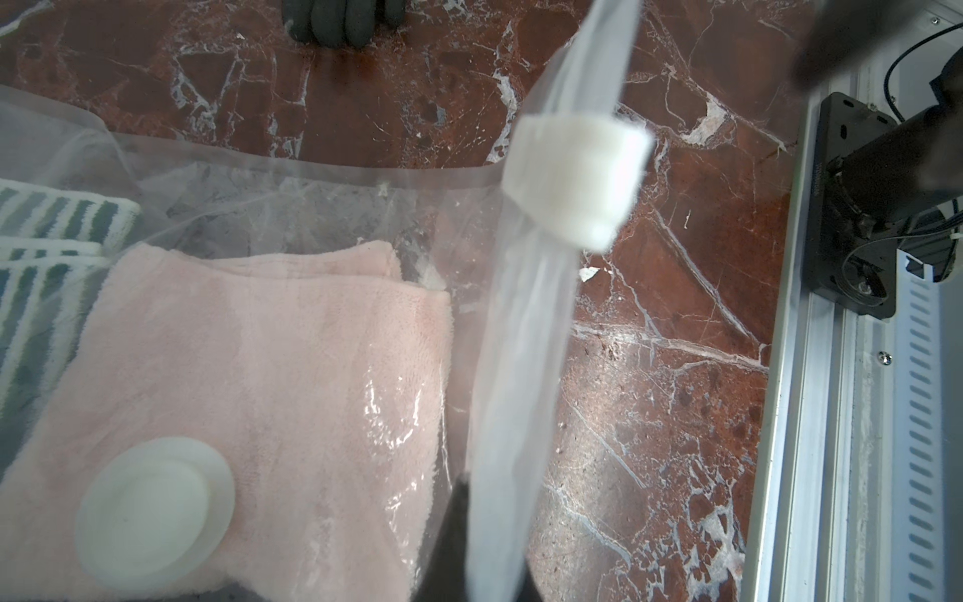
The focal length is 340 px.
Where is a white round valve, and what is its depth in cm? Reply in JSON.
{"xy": [154, 510], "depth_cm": 14.3}
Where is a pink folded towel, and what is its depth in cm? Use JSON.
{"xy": [260, 364], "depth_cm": 16.7}
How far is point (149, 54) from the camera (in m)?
0.249
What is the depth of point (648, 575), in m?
0.202
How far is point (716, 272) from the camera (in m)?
0.264
